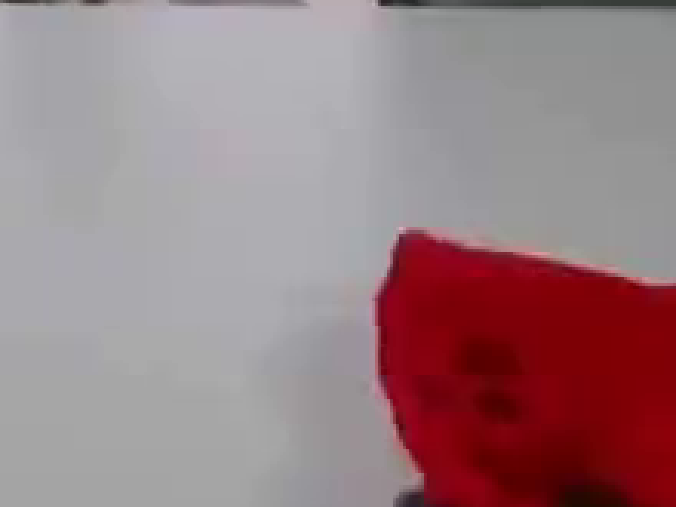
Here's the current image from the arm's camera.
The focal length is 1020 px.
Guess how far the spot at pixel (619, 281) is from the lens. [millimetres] Roughly 277 millimetres.
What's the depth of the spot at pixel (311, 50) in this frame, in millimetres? Its depth is about 519 millimetres.
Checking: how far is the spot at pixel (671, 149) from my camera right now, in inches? The depth is 15.5 inches.
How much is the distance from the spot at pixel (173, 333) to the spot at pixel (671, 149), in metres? They're about 0.214 metres apart.
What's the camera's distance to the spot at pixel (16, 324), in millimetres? Roughly 307 millimetres.
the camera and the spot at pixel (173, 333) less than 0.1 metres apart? no
